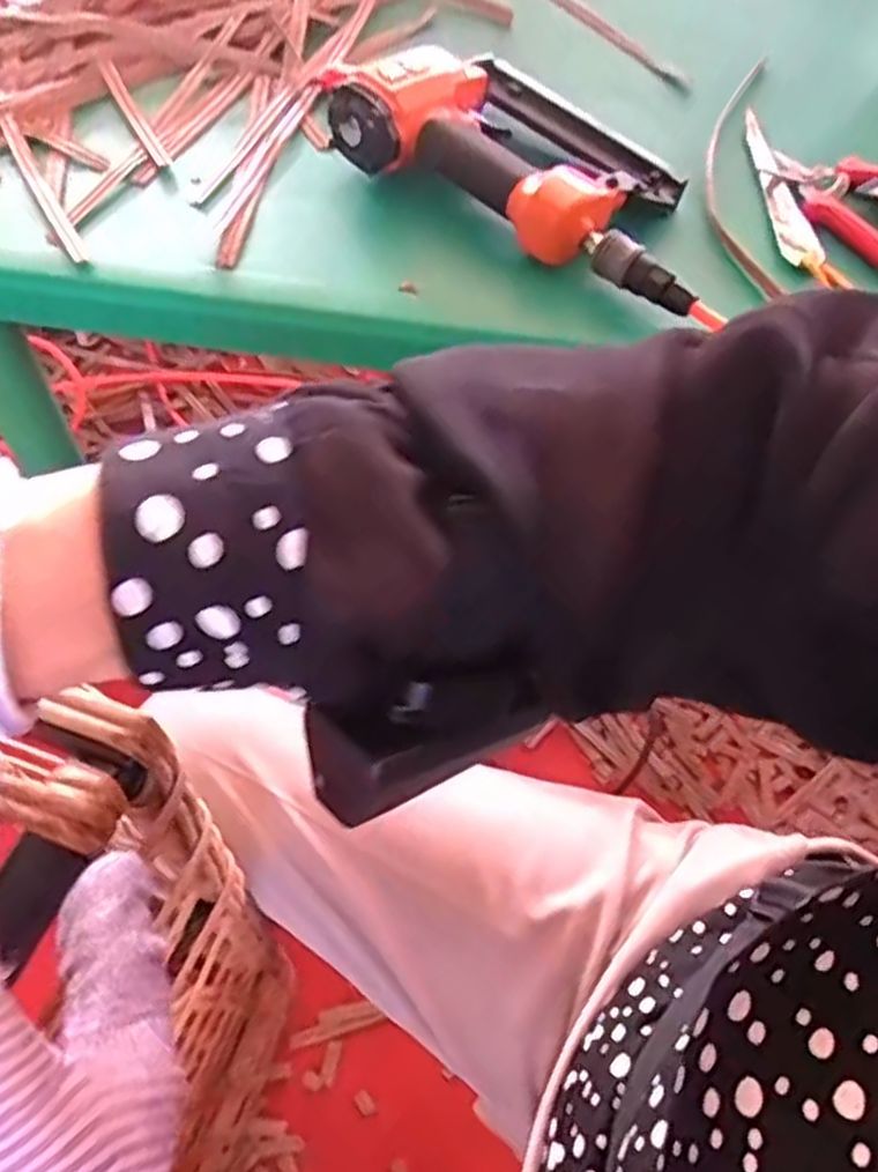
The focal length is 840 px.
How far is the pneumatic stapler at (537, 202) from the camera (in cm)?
59.9
